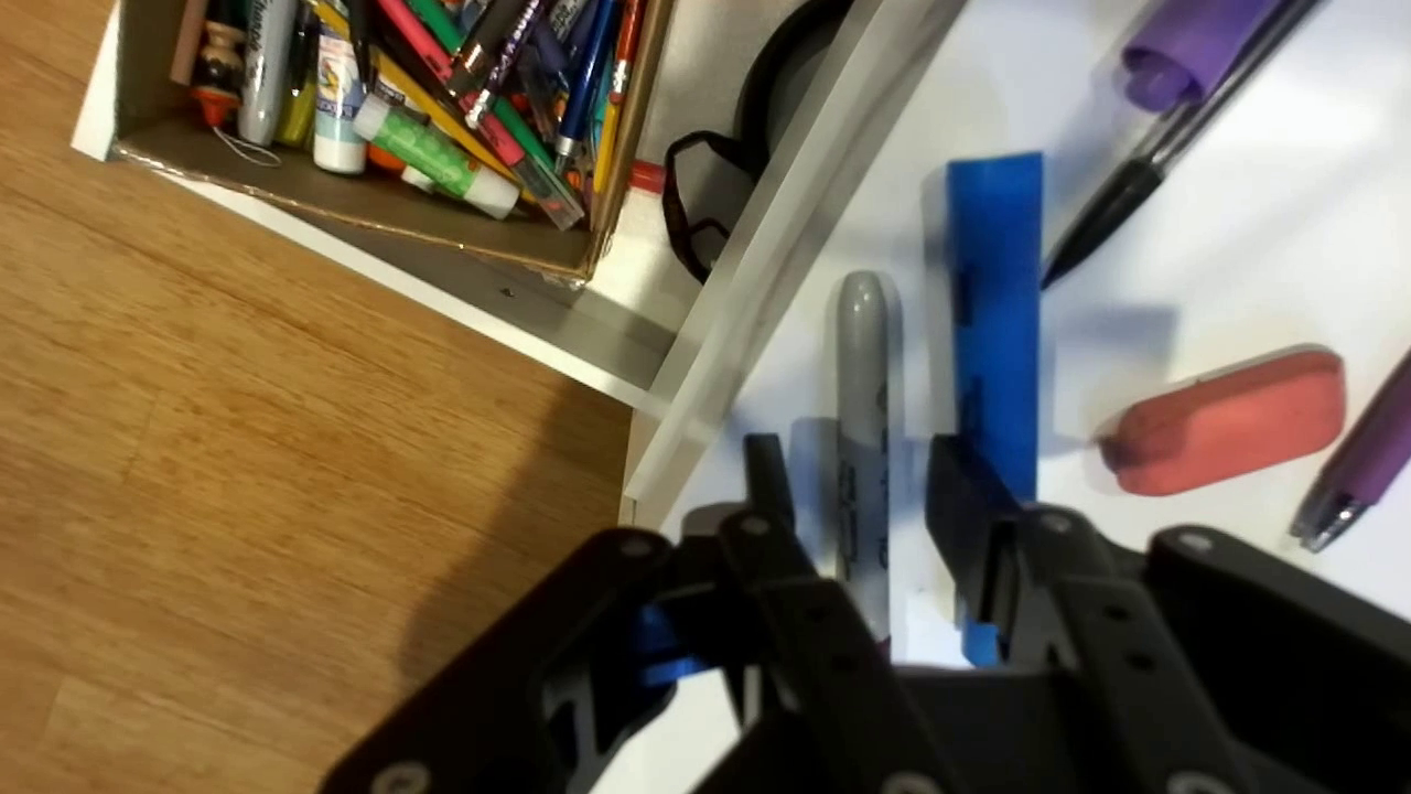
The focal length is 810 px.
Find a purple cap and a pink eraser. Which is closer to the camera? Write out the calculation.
Purple cap: at (1177, 56), depth ≈ 15.0 cm
Pink eraser: at (1261, 415), depth ≈ 18.0 cm
Compare the depths: 15.0 < 18.0
Closer to the camera: purple cap
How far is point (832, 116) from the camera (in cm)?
33.0
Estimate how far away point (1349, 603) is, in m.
0.105
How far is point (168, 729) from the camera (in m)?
1.047
